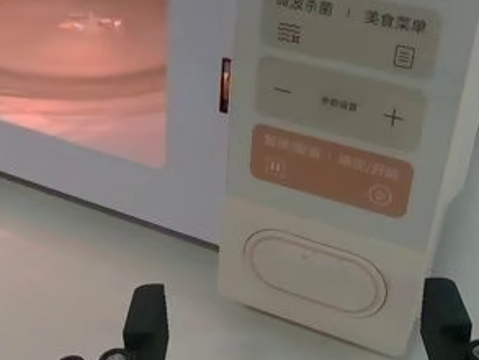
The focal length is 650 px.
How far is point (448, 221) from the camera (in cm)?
36.9
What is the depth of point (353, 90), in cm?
21.7
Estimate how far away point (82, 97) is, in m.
0.359
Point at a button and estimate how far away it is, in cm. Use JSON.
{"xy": [314, 274], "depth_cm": 25.2}
